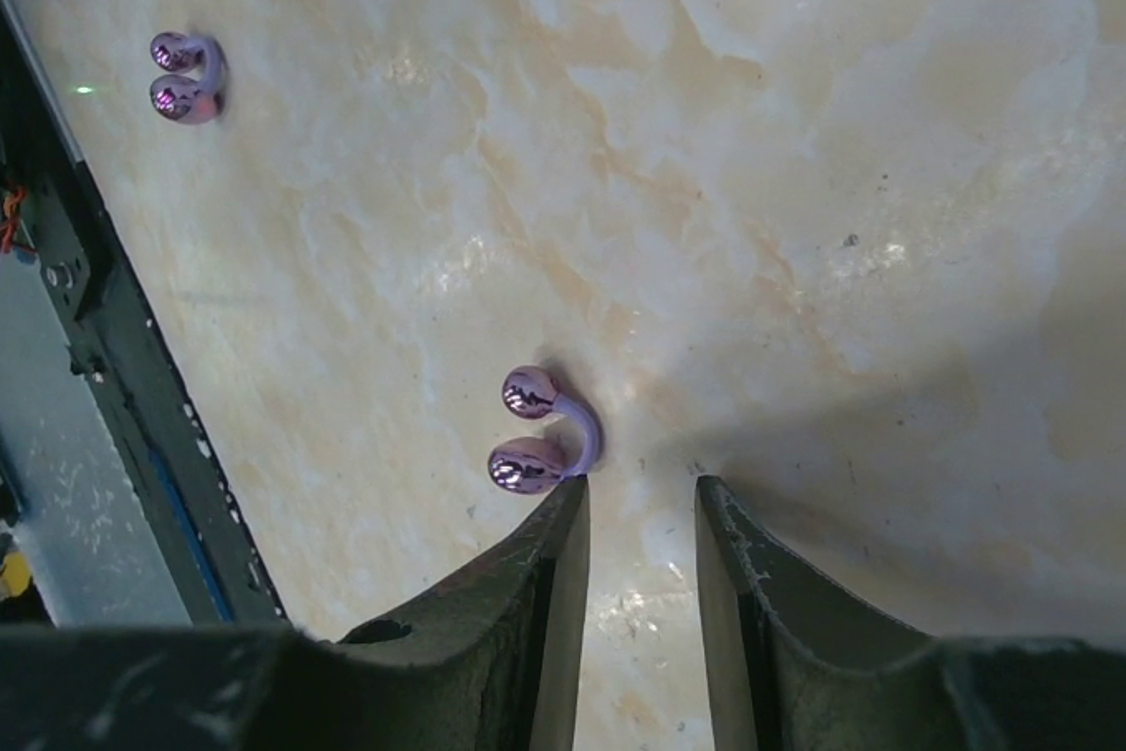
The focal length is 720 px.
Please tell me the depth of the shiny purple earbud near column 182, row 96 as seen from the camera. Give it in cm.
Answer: 22.6
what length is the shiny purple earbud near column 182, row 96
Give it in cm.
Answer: 2.7
